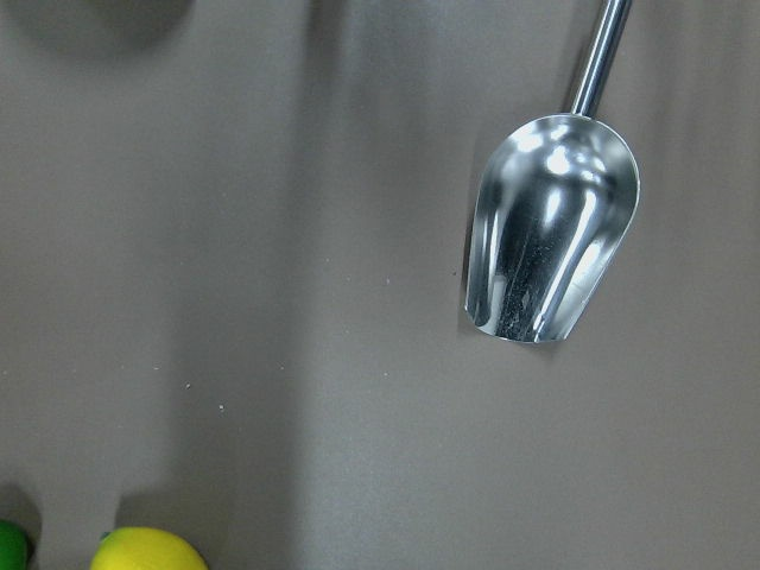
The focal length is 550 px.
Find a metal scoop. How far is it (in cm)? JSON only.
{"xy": [558, 198], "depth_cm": 34.6}
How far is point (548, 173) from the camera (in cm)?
34.3
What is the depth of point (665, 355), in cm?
37.7
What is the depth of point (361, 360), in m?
0.37
